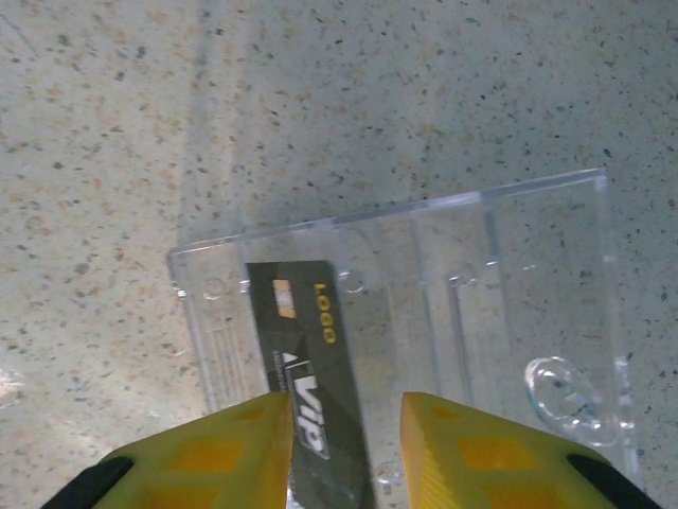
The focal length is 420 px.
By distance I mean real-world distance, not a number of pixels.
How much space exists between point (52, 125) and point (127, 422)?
116mm

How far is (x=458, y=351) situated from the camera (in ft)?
0.582

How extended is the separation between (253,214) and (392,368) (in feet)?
0.280

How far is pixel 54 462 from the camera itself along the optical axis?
161mm

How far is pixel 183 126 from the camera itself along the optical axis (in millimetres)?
157

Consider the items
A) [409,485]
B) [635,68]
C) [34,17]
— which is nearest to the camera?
[409,485]

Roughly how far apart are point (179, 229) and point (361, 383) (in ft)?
0.315

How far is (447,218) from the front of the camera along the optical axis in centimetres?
17.2

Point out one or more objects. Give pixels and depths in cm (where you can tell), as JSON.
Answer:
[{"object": "clear plastic sleeve", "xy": [509, 276]}, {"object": "black credit card", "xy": [307, 318], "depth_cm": 11.1}]

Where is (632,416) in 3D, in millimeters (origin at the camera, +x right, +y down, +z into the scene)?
(137, 73, 191)

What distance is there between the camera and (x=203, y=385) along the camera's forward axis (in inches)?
6.51

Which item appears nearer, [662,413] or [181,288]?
[181,288]

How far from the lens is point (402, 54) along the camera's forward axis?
6.49 inches

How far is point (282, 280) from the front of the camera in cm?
11.8

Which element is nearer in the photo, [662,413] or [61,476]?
[61,476]

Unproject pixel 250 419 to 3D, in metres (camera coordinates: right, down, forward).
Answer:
(-0.017, 0.030, 0.077)

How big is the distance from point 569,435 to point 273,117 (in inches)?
7.49

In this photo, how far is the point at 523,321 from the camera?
180 mm
